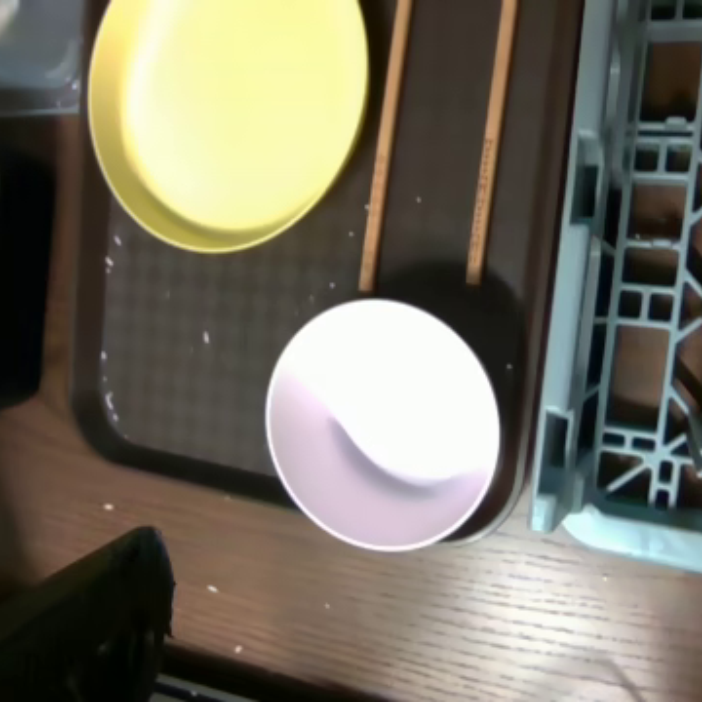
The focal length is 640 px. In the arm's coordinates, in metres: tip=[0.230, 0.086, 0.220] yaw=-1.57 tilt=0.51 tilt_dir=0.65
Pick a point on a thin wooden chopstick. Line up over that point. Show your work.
Thin wooden chopstick: pixel (383, 153)
Spot straight below the gripper: (571, 431)
Error right in the picture ≈ -0.110 m
Error up in the picture ≈ 0.130 m
Picture right, in the arm's axes = (cos(yaw), sin(yaw)) = (cos(-1.57), sin(-1.57)) = (0.001, -1.000)
Picture up, in the arm's axes = (-sin(yaw), cos(yaw)) = (1.000, 0.001)
Move = error right × picture right + error up × picture up = -0.110 × (0.001, -1.000) + 0.130 × (1.000, 0.001) = (0.130, 0.110) m
New position = tip + move = (0.230, 0.086) + (0.130, 0.110) = (0.360, 0.196) m
Length of the move = √(0.130² + 0.110²) = 0.170 m
Lined up to begin with (within 0.02 m)? 0.170 ≥ 0.02, so no
